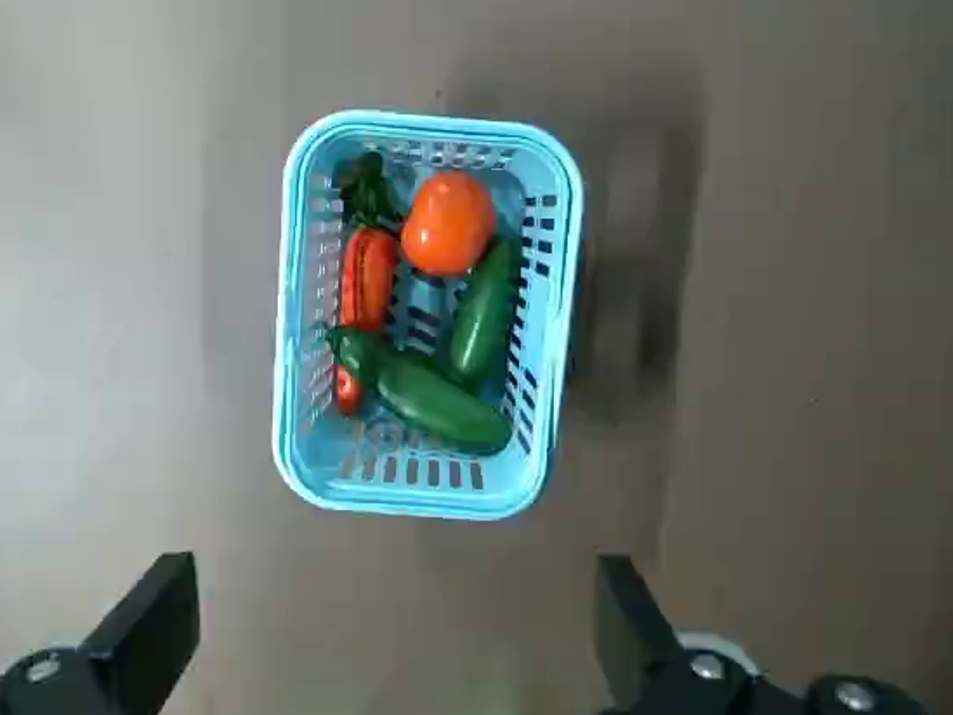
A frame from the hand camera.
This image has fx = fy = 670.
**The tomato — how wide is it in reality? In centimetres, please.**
6.8 centimetres

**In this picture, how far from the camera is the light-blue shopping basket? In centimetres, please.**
43.6 centimetres

